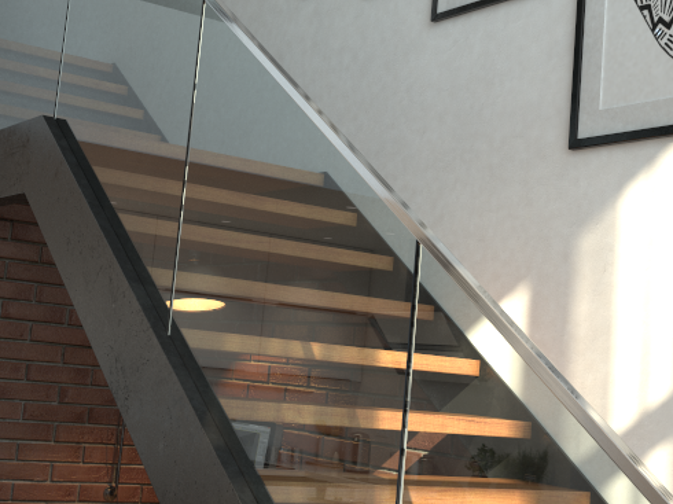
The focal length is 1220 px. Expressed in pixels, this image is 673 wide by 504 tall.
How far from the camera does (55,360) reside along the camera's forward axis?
527cm

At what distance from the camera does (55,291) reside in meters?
5.28

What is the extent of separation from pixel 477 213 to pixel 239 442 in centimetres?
149

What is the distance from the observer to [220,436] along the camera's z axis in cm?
294

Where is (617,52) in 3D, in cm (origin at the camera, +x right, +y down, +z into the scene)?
(83, -59, 360)

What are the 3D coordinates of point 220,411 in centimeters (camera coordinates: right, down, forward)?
(-28, 38, 297)

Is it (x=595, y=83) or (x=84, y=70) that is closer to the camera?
(x=595, y=83)

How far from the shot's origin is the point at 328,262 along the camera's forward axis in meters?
2.66

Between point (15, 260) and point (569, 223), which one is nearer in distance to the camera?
point (569, 223)

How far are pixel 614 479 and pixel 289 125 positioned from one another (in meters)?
1.28

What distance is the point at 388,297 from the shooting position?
8.10ft

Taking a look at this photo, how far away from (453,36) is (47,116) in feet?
4.76

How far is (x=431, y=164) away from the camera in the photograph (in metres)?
4.30

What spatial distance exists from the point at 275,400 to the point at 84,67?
1.72 meters

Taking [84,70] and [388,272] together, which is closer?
[388,272]

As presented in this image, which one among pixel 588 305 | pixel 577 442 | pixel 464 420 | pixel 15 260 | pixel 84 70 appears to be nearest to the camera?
pixel 577 442

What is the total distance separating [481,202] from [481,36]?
1.92 ft

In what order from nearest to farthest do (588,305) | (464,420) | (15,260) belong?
(464,420)
(588,305)
(15,260)

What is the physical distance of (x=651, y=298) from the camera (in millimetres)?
3403

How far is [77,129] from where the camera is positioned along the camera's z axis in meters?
4.00

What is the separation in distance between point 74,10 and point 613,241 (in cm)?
199

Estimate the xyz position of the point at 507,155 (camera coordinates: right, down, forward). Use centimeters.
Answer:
(56, -31, 397)

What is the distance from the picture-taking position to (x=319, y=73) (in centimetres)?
500
